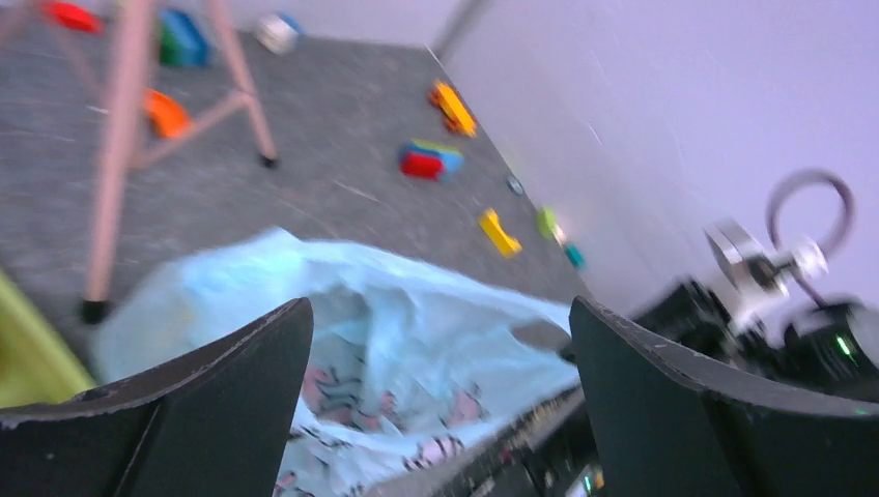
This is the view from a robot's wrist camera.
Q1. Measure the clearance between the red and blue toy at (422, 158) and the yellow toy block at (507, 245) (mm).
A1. Roughly 88 mm

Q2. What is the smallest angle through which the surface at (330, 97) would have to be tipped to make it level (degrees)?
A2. Roughly 0 degrees

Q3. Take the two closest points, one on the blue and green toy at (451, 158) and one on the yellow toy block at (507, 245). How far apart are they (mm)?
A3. Roughly 88 mm

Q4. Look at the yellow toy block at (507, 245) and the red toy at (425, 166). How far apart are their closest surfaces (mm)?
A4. Roughly 100 mm

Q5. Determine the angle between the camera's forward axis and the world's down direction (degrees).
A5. Roughly 45 degrees

